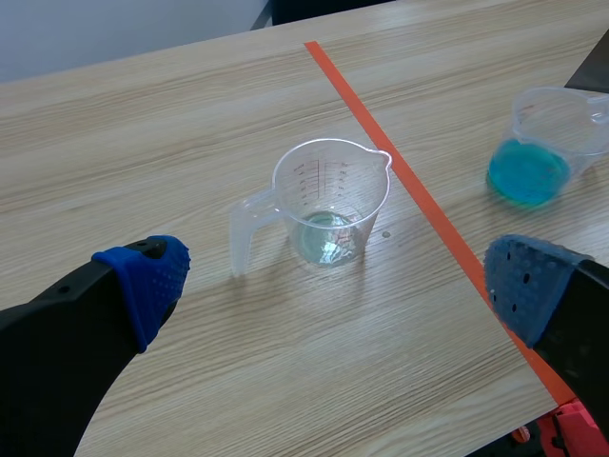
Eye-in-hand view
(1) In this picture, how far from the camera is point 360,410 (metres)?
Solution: 0.286
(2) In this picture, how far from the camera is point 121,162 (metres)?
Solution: 0.423
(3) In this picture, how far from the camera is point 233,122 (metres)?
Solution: 0.460
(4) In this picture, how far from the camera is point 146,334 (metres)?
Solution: 0.094
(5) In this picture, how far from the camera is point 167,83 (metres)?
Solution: 0.501
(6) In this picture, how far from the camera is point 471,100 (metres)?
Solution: 0.489
